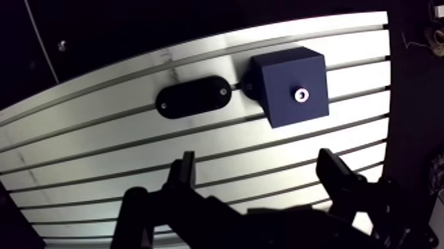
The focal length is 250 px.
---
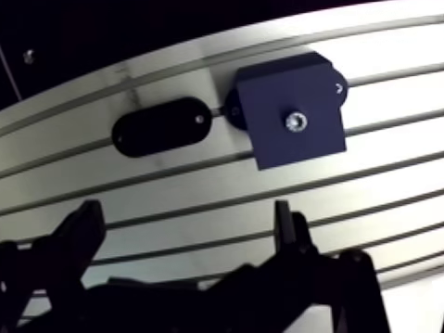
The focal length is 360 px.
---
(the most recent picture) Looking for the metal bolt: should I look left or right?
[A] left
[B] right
B
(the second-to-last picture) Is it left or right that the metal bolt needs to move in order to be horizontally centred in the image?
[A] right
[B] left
A
